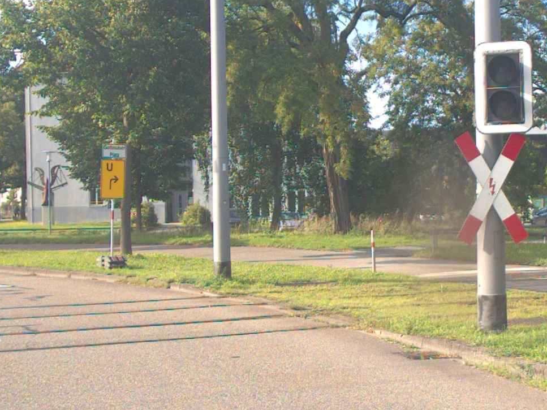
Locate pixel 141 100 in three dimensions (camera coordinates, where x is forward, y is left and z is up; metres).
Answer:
(22.42, 3.18, 2.40)

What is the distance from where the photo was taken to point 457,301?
14.6 m

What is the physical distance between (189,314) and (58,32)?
35.9 ft

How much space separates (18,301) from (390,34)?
76.9ft

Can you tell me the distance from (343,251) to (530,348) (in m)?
18.0

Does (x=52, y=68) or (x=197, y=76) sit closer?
(x=52, y=68)

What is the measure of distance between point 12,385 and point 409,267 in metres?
14.2

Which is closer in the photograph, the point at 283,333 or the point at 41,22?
the point at 283,333

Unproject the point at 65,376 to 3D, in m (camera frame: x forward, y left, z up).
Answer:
(8.55, 1.89, -1.50)

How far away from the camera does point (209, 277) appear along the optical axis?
18401 millimetres

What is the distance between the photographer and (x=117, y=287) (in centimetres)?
1888

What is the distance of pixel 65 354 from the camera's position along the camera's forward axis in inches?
391

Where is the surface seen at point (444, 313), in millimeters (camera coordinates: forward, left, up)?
(12727, -2413, -1459)

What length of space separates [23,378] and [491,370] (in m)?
4.33

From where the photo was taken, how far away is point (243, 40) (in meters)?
26.7

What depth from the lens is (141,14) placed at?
2123cm

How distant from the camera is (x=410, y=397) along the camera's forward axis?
7354mm

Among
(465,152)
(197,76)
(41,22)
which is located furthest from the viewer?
(197,76)

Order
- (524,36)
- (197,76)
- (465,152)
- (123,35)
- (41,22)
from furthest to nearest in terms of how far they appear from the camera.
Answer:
(524,36)
(197,76)
(41,22)
(123,35)
(465,152)

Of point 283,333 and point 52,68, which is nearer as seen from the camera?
point 283,333

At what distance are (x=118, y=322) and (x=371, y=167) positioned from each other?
28369mm

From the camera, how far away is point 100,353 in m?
9.99

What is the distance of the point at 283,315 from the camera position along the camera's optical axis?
13.3 metres
